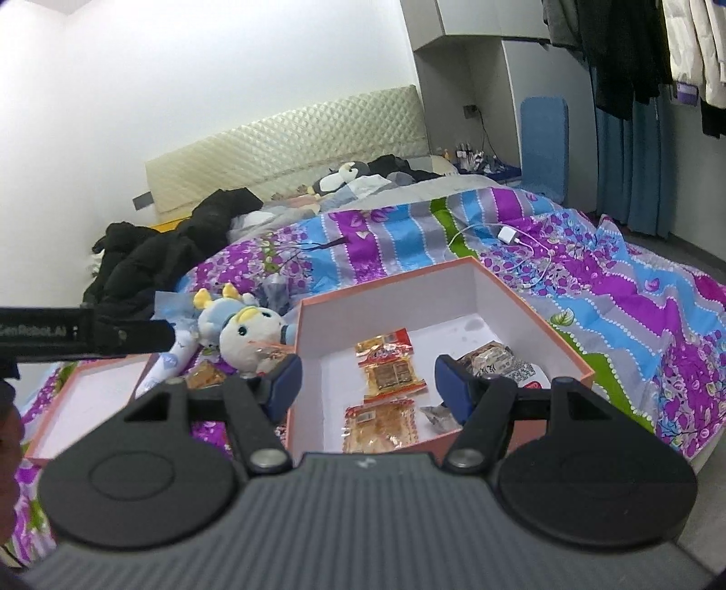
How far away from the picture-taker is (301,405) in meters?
0.397

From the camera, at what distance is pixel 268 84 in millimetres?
1824

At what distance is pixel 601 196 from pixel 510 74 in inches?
45.80

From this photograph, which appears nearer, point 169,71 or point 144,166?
point 169,71

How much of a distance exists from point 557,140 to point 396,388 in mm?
1616

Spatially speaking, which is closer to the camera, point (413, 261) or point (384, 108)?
point (413, 261)

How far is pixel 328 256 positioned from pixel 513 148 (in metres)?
1.598

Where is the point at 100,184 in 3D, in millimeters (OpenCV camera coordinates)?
(-1929, -694, 1791)

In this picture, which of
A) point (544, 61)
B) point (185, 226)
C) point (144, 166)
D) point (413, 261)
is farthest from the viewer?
point (144, 166)

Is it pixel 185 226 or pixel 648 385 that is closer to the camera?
pixel 648 385

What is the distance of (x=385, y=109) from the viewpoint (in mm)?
1948

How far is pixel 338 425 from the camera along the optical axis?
0.456 metres

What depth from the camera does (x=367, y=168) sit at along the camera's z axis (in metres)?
1.677

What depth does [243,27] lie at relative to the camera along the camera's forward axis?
162.4 centimetres

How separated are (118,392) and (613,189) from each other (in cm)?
282.7

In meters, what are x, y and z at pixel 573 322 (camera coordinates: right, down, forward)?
(0.360, 0.072, 0.509)

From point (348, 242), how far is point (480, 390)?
2.596ft

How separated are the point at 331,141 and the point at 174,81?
1.187 m

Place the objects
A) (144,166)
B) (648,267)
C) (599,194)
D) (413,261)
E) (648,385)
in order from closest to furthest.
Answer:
1. (648,385)
2. (648,267)
3. (413,261)
4. (144,166)
5. (599,194)

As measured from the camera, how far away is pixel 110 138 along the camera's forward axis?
168.7 cm

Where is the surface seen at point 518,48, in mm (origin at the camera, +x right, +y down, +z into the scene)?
(887, -1366, 1492)

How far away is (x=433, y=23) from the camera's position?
1442 millimetres

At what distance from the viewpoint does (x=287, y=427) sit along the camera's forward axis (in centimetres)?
31.8
